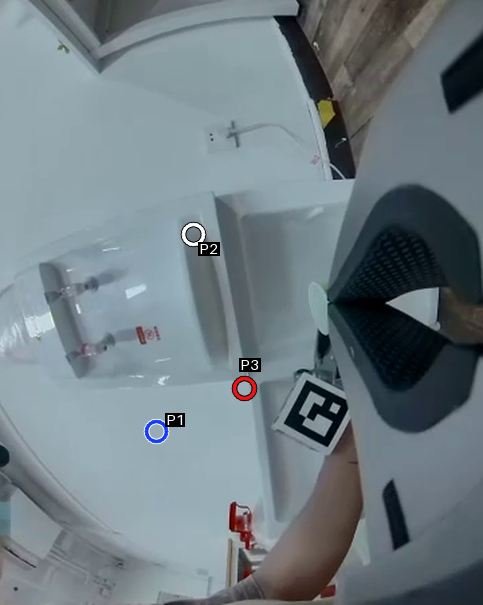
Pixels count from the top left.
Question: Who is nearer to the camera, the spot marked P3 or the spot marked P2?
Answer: the spot marked P2

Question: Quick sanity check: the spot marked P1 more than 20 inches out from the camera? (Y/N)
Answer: Y

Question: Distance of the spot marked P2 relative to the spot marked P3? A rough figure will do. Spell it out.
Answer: twenty-two inches

